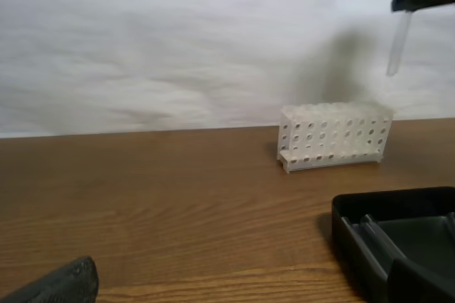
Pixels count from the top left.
State whether the rack seen at (334,136) appears left or right of the gripper.
Right.
Forward distance along the gripper's axis, fingertips to the rack seen at (334,136)? In m, please.
About 0.378 meters.
